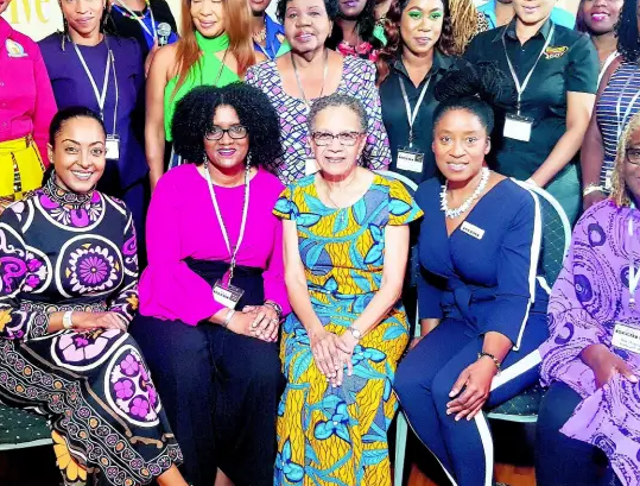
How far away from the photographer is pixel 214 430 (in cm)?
257

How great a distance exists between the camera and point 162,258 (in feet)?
8.69

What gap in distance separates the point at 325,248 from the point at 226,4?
44.1 inches

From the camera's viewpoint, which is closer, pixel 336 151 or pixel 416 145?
pixel 336 151

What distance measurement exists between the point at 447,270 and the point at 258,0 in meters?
1.78

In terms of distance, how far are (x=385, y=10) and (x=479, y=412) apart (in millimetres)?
2340

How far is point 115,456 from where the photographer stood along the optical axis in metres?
2.25

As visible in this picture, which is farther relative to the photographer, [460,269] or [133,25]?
[133,25]

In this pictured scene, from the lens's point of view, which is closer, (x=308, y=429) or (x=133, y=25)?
(x=308, y=429)

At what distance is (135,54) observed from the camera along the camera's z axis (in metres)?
3.18

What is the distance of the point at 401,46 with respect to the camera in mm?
3160

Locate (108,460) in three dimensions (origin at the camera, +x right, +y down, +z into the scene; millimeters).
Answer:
(-626, 644, 2250)

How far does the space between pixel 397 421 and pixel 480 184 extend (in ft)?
2.80

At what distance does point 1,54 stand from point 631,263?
2.26 meters

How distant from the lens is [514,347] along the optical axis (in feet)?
8.28

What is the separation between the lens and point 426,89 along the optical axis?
306 cm

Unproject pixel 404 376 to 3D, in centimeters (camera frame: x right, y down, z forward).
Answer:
(27, 43, 248)

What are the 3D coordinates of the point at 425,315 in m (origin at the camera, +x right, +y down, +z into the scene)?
(0.38, 0.26, 2.77)

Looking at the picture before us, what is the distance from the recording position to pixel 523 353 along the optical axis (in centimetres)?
252

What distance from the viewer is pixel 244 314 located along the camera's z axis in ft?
8.60

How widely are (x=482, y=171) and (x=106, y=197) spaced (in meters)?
1.28
